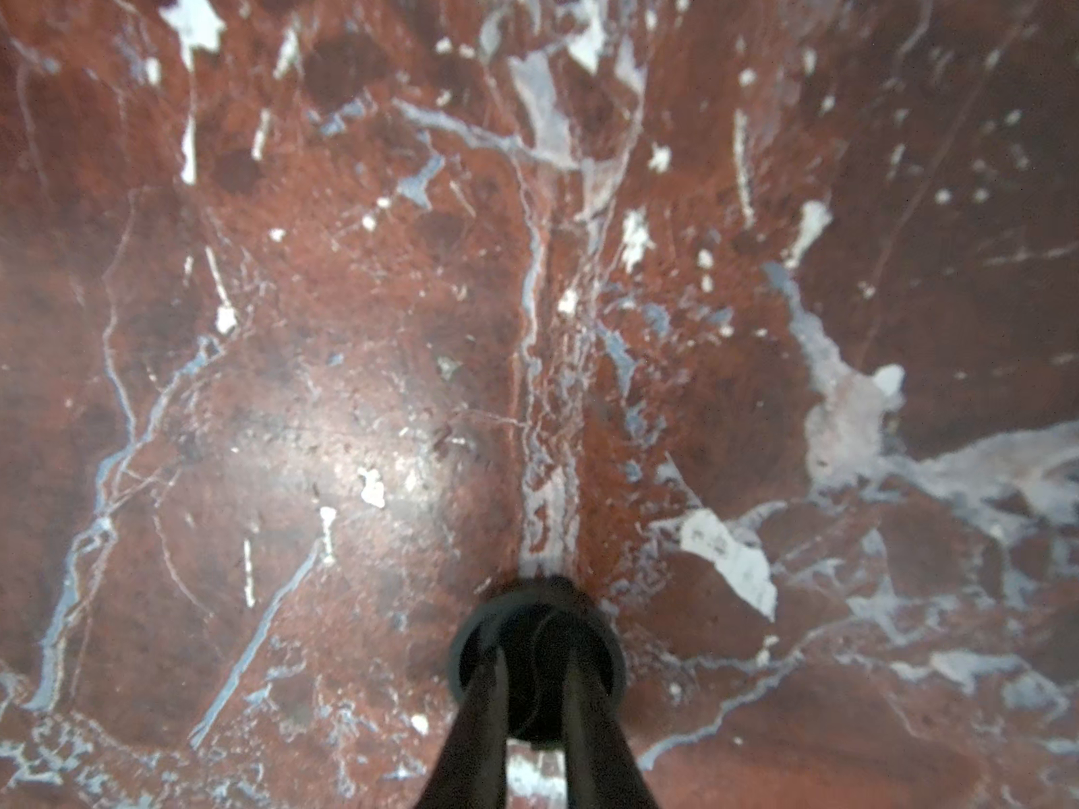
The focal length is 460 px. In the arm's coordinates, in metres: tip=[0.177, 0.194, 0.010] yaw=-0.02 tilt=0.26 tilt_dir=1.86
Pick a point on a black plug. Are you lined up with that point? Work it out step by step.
Black plug: at (537, 700)
Going straight down, the gripper lands at: (534, 667)
Gap right in the image ~ 0.001 m
Gap up in the image ~ -0.005 m
Image right, in the arm's axes = (cos(yaw), sin(yaw)) = (cos(-0.02), sin(-0.02)) = (1.000, -0.020)
Image up, in the arm's axes = (-sin(yaw), cos(yaw)) = (0.020, 1.000)
Move = gap right * image right + gap up * image up = 0.001 * (1.000, -0.020) + (-0.005) * (0.020, 1.000) = (0.001, -0.005) m
Goal = tip + move = (0.177, 0.194) + (0.001, -0.005) = (0.178, 0.189) m
Distance to move = sqrt(0.001**2 + (-0.005)**2) = 0.005 m
Lined up (within 0.02 m)? 0.005 < 0.02, so yes
